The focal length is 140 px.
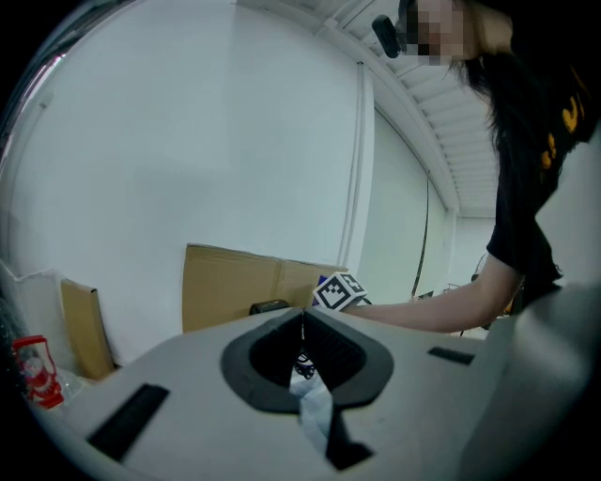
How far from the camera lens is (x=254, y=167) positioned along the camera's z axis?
1.404ft

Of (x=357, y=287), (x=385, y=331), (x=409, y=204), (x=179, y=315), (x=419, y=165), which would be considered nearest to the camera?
(x=385, y=331)

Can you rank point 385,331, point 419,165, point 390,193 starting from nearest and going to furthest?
point 385,331 → point 390,193 → point 419,165

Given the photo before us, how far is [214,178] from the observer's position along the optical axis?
37.3cm

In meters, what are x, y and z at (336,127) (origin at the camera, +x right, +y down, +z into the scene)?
(0.173, -0.558, 0.586)

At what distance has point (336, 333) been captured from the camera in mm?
69

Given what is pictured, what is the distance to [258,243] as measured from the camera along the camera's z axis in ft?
1.48

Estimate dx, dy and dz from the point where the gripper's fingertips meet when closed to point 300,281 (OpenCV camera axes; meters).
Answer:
(-0.014, 0.099, 0.392)

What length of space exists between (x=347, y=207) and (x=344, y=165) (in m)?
0.20

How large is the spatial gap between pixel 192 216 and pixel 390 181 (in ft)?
4.59

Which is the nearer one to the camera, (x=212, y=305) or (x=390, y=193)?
(x=212, y=305)

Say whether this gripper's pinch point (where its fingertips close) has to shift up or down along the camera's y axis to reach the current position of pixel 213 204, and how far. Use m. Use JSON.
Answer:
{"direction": "up", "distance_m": 0.159}

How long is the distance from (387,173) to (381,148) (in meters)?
0.23

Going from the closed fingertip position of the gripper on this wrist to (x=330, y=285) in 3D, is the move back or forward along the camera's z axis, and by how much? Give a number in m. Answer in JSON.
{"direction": "forward", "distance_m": 0.160}

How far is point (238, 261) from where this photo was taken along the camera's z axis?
1.345 ft

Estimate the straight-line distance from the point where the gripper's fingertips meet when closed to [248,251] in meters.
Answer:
0.37

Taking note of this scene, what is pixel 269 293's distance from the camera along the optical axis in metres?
0.45

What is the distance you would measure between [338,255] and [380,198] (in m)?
0.72

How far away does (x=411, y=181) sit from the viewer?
1.34m

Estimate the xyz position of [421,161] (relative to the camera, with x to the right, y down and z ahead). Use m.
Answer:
(1.685, -1.110, 1.497)

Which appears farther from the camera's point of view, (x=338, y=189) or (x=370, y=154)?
(x=370, y=154)

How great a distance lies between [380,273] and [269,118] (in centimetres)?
126.7

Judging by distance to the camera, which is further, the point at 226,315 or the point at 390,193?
the point at 390,193

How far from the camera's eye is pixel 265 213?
457 mm

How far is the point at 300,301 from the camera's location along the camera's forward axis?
0.50m

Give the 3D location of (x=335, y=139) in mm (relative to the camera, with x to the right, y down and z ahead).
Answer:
(161, -477, 584)

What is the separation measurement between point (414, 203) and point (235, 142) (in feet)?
6.01
